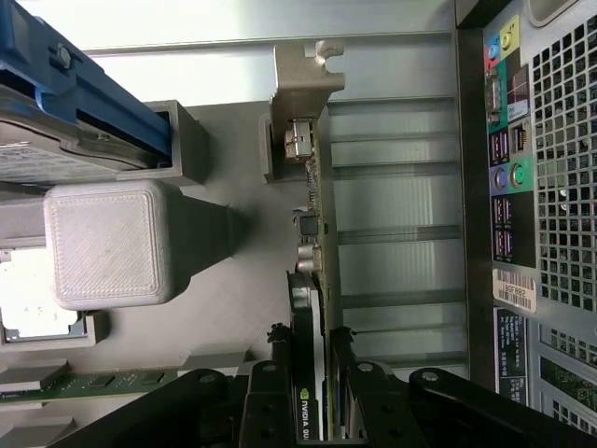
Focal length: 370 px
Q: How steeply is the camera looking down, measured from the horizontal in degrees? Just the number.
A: 88
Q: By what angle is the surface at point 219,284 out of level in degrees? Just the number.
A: 0
